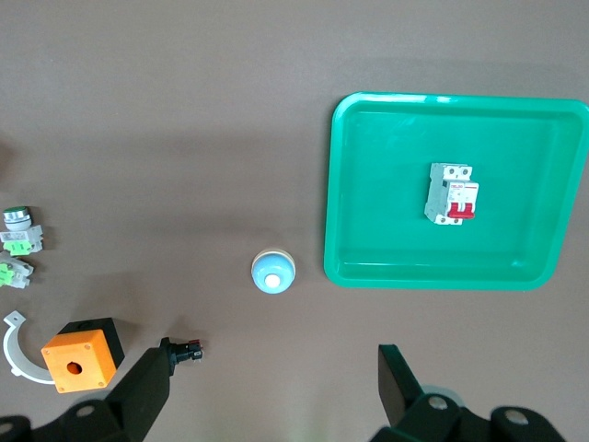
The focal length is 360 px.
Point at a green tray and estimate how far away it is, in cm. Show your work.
Position in the image: (525, 146)
Endpoints: (453, 288), (460, 96)
Size in the image = √((460 - 453)² + (288 - 96)²) = 192 px
Real size ≈ 26.7 cm
Depth = focal length · real size / size in the image = 360 · 26.7 / 192 = 50.1 cm
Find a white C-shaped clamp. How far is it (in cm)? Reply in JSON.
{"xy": [23, 367], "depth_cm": 55.9}
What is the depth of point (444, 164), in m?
0.46
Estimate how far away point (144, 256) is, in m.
0.52
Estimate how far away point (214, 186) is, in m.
0.49
